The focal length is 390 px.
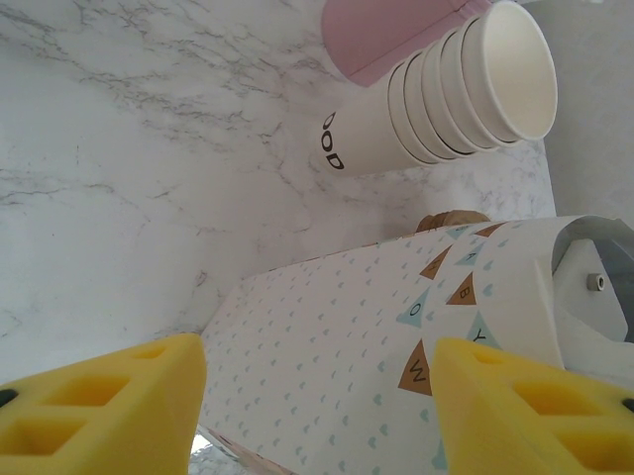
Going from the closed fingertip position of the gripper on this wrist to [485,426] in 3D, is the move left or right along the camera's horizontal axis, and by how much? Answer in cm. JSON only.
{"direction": "right", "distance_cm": 2.8}

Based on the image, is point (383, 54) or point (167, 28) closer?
point (167, 28)

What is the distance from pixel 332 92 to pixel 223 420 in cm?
32.5

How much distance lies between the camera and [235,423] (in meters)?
0.174

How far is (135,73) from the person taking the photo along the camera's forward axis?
0.287 meters

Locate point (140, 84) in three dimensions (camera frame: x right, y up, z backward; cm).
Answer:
(-13.2, 11.5, -28.9)

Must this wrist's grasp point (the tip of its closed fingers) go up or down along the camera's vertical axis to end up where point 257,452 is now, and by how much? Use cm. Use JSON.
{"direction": "down", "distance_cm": 5.3}

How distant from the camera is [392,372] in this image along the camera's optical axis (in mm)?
122

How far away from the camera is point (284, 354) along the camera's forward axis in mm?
181

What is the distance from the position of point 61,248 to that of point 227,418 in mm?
163

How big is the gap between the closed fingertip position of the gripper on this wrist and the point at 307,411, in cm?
5.9

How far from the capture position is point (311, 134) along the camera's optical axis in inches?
14.88

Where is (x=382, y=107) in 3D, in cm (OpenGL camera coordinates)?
(5.1, 9.7, -29.0)

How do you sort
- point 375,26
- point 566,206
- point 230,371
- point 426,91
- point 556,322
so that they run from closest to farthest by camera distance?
point 556,322 < point 230,371 < point 426,91 < point 375,26 < point 566,206

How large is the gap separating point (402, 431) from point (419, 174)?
0.398m

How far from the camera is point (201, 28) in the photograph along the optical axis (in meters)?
0.320

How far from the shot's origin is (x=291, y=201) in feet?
1.177

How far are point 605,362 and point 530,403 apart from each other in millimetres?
44

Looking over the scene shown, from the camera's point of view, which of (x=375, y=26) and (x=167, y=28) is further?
(x=375, y=26)

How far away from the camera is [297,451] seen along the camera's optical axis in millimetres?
132

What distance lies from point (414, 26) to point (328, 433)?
323mm

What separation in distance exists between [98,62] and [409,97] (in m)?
0.222

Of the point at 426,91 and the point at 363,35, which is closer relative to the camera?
the point at 426,91

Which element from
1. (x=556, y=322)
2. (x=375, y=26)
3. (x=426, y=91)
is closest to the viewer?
(x=556, y=322)

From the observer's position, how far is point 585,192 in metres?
0.688

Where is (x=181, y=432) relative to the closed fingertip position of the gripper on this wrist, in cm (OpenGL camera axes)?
(-2.9, -1.2, 1.4)

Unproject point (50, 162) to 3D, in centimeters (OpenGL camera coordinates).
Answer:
(-17.5, 4.9, -25.2)
